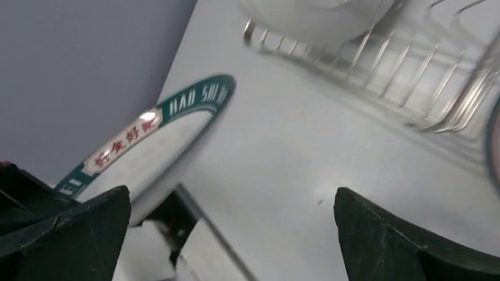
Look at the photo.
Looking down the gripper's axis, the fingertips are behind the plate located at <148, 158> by 8 centimetres.
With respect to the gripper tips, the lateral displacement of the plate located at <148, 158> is 7 centimetres to the left.
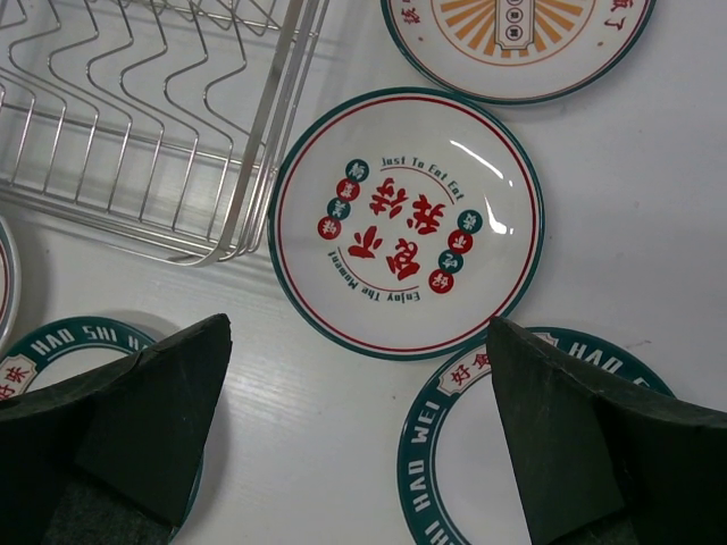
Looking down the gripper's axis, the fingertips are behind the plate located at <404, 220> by 17 centimetres.
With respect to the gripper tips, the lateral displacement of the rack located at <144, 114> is 19 centimetres to the left.
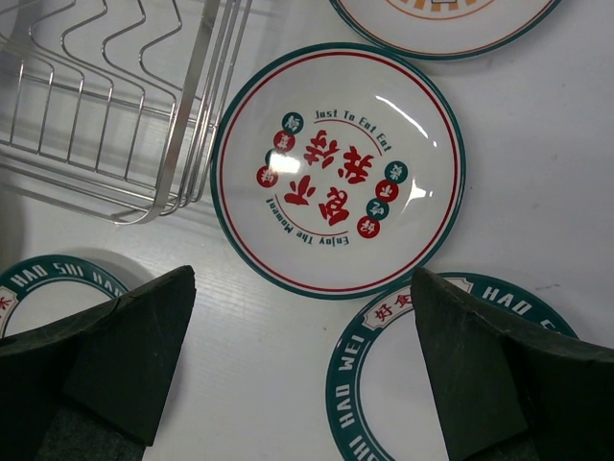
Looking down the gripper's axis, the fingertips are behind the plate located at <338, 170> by 16 centimetres.
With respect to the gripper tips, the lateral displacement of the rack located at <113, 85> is 18 centimetres to the left.
